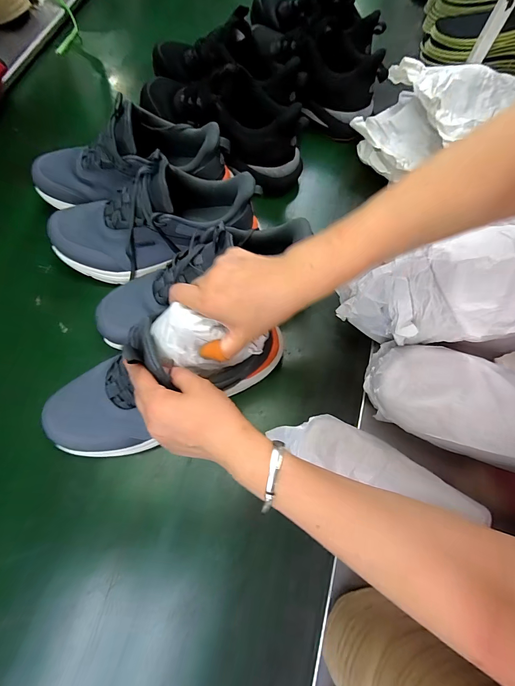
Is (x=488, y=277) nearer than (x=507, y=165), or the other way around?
(x=507, y=165)

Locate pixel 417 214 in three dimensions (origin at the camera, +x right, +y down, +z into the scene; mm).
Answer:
(117, -94, 226)

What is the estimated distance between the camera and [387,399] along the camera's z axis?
326 mm

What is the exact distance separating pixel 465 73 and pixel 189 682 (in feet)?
3.142

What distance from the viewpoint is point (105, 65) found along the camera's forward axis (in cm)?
70.8

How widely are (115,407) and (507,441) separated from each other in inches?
15.91

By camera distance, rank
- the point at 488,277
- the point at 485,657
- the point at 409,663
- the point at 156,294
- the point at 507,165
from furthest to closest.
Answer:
the point at 156,294, the point at 488,277, the point at 409,663, the point at 507,165, the point at 485,657

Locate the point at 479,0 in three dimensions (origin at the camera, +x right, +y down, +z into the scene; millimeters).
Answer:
(445, -685, 611)

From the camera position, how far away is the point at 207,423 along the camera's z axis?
271 mm

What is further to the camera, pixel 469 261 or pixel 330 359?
pixel 330 359

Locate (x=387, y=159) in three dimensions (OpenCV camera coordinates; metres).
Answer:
(0.211, -0.299, 0.500)

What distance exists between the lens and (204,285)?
28.4cm

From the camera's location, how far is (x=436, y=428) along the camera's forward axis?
12.15 inches

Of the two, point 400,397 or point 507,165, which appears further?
point 400,397

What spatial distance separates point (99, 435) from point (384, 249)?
1.172 feet

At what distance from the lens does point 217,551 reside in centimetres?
45.0

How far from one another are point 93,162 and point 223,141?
19.3 cm

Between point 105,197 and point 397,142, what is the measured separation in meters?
0.511

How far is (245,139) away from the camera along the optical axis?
1.593ft

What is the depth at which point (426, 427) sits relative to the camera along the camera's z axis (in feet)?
1.029

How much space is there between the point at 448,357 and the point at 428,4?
88.1cm

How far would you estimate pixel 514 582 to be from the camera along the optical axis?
183 millimetres

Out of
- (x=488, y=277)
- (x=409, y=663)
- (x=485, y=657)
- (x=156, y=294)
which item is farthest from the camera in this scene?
(x=156, y=294)
